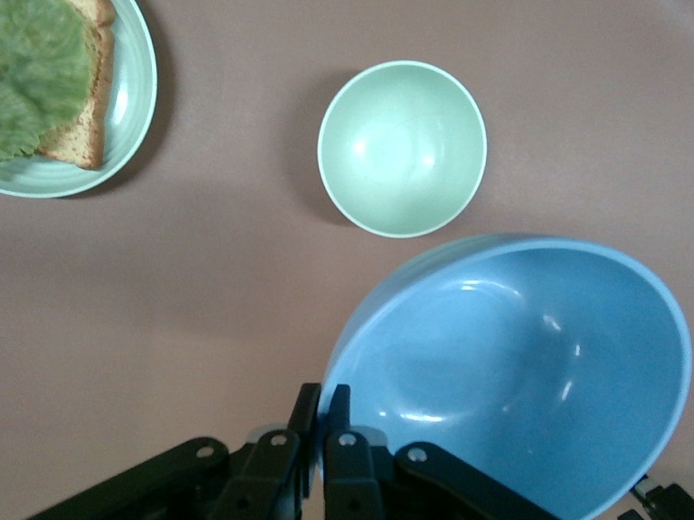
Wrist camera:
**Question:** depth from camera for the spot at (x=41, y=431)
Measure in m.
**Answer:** 0.407 metres from the camera.

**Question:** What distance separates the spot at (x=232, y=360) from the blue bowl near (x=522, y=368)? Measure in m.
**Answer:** 0.297 metres

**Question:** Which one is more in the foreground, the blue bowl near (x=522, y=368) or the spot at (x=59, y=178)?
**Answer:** The blue bowl near (x=522, y=368) is the nearer one.

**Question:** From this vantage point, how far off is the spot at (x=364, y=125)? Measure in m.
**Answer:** It's about 0.358 metres away.

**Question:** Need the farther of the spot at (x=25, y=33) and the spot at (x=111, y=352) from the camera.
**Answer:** That's the spot at (x=111, y=352).

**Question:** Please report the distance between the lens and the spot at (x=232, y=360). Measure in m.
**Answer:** I'd estimate 0.410 metres.

